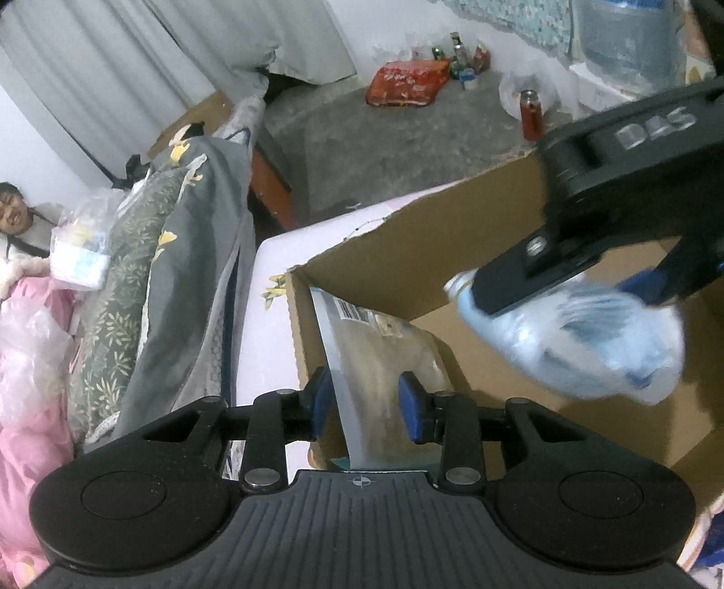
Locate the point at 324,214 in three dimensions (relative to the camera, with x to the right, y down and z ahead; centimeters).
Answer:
(-14.6, -32.2, 121.4)

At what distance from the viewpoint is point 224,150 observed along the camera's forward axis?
0.577 m

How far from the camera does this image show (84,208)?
0.413 m

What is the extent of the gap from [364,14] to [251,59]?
0.871 m

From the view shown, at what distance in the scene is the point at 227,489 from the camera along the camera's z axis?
0.056 m

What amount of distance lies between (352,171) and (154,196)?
95.6 centimetres

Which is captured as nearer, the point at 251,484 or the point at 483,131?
the point at 251,484

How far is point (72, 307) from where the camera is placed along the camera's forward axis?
37.7cm

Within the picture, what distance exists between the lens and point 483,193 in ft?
0.670

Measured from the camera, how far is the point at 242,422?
0.294ft

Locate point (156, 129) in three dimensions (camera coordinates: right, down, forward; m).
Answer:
(-1.341, -1.112, 1.691)

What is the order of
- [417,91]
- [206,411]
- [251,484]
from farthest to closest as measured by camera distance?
[417,91] > [206,411] > [251,484]

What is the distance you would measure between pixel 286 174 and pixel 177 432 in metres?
1.467

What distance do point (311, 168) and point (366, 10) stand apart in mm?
1026

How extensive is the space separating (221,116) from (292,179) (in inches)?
17.38

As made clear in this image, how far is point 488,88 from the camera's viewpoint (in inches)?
50.44

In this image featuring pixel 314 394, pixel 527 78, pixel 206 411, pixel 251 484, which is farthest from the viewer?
pixel 527 78

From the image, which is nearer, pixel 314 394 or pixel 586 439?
pixel 586 439

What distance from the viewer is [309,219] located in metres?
1.226

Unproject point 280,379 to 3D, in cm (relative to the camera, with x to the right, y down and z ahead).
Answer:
(-7.6, 7.1, 29.9)

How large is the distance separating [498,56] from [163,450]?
5.852ft

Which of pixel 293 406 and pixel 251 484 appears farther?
pixel 293 406

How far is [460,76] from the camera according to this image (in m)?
1.299
